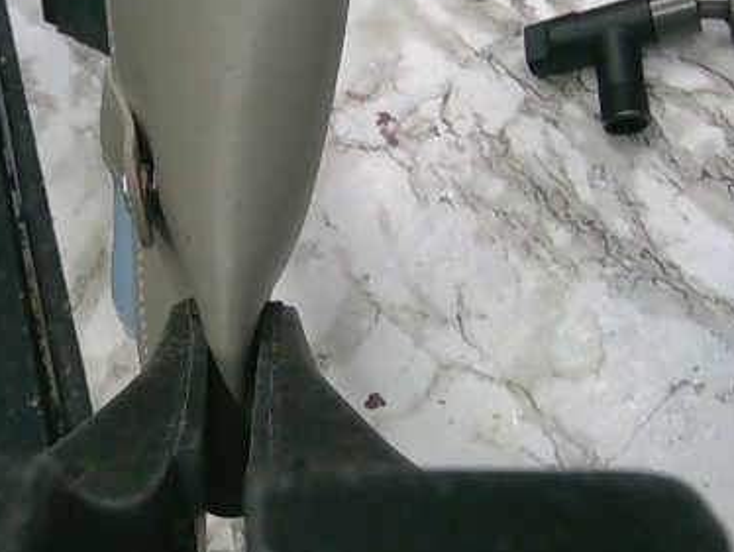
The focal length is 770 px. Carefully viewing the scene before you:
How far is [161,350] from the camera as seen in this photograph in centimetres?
11.7

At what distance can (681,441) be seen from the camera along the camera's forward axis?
0.996 feet

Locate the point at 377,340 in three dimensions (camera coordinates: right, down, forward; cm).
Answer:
(0.4, 2.9, 36.1)

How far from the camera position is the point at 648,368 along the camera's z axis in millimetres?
317

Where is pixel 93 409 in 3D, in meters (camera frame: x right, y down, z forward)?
(-0.145, 0.071, 0.400)

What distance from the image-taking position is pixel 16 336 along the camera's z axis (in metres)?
0.441

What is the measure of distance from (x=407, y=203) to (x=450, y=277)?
1.86 inches

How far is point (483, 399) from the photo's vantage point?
33.4 cm

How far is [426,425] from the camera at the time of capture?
338 mm

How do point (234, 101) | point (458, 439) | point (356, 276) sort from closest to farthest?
point (234, 101) → point (458, 439) → point (356, 276)

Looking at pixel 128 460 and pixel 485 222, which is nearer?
pixel 128 460

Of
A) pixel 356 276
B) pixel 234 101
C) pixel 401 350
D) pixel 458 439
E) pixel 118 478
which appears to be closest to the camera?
pixel 118 478

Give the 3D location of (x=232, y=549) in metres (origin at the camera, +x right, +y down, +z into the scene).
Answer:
(-0.060, 0.121, 0.344)

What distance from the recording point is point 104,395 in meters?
0.400

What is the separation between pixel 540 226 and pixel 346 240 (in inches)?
3.69

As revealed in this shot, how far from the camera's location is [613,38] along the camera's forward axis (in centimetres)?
35.5

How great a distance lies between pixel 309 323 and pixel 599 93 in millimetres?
171

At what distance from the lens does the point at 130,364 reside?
0.402m

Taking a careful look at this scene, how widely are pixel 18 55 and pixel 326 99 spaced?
1.731 ft

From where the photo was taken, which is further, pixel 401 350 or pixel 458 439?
pixel 401 350

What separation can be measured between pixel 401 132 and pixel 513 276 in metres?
0.102

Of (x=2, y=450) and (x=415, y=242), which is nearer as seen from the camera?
(x=415, y=242)

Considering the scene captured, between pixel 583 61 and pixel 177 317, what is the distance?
0.296 meters
